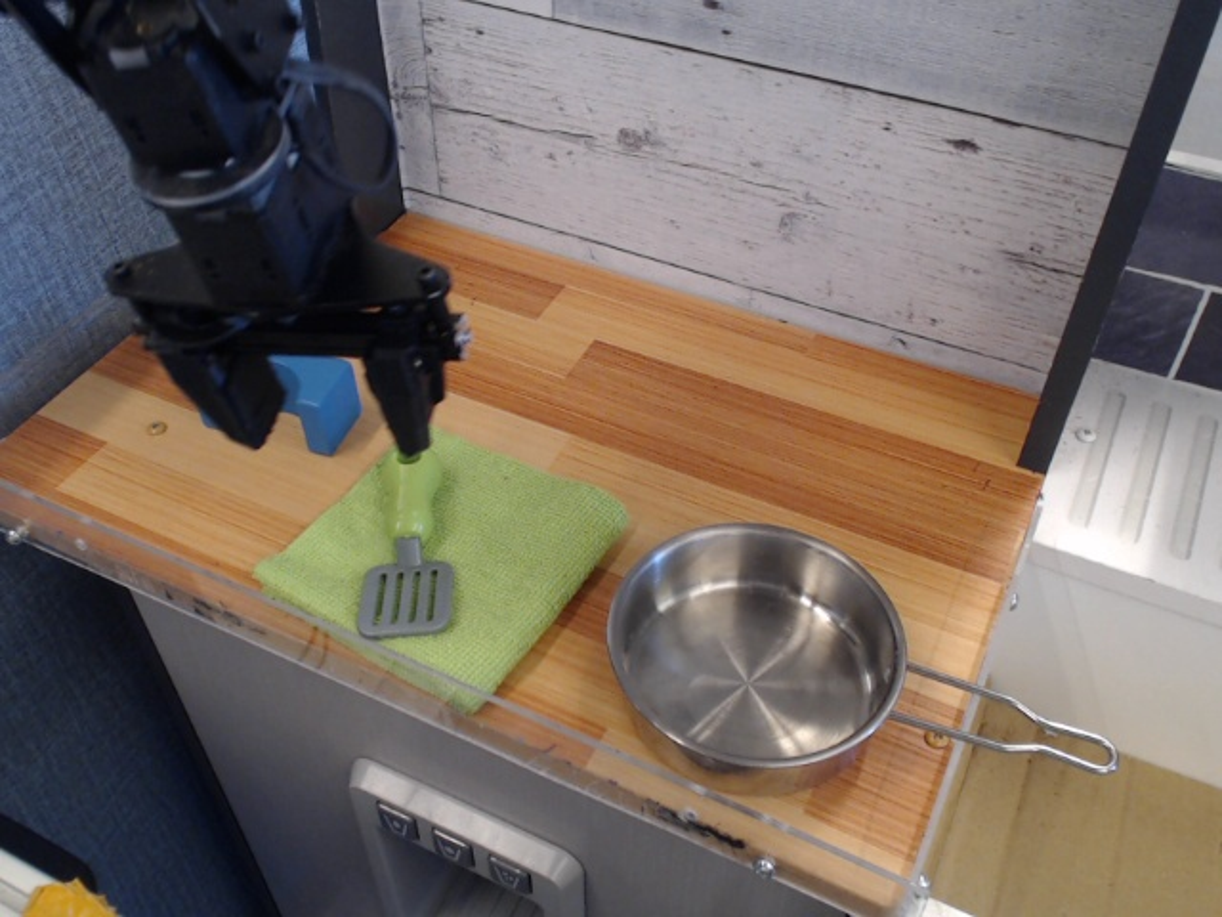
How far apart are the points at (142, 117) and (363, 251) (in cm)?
7.2
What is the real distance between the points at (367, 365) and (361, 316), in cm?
1.8
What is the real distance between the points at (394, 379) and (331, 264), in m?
0.04
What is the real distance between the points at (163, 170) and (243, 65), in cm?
3.7
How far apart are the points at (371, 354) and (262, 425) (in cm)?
6.9
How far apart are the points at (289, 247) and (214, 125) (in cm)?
4.1
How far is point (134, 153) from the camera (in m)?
0.28
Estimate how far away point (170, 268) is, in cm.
33.2
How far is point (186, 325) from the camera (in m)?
0.34
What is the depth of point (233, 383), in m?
0.36
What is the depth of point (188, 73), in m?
0.26
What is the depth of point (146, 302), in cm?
33.9
